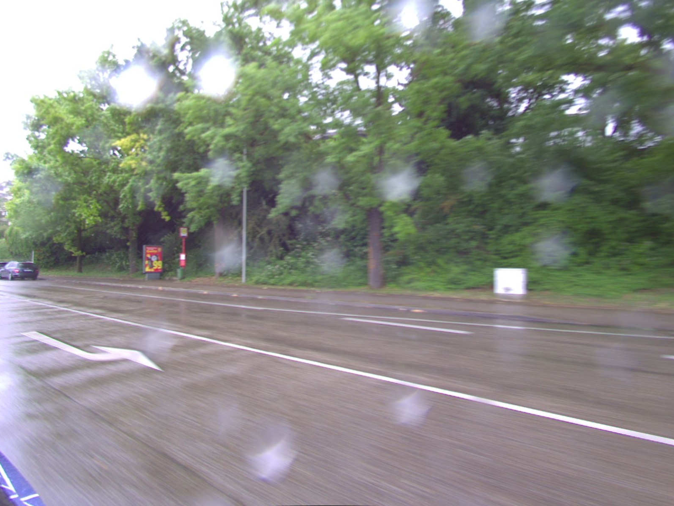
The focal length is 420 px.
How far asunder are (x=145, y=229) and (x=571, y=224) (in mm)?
29747

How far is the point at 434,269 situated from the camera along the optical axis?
16949mm

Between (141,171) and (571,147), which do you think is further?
(141,171)

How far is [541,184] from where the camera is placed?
16044mm

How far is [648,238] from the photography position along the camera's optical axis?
1526 cm

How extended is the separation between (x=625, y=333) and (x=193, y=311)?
1297 cm

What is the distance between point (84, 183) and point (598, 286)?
27862 millimetres

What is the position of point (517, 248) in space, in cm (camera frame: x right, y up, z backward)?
(667, 15, -1569)

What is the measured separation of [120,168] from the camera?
25094mm

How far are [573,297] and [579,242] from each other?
3025mm

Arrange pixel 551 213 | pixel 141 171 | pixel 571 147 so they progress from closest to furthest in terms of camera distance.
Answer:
pixel 571 147 < pixel 551 213 < pixel 141 171

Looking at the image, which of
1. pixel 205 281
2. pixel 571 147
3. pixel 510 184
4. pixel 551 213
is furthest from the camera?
pixel 205 281

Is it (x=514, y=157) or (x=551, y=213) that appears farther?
(x=514, y=157)

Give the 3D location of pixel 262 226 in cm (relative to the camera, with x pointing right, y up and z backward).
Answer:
(-445, 151, -2496)

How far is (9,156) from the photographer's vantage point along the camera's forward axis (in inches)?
1134

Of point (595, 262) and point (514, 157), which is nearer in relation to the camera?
point (595, 262)

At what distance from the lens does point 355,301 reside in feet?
47.0

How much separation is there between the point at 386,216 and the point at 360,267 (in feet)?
15.0

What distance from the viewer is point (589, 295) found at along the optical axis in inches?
530

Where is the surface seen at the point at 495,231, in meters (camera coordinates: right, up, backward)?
(6.28, 0.84, -16.80)

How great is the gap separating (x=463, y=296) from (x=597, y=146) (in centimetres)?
908

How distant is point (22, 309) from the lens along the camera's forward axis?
12761 mm

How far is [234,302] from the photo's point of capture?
14356mm
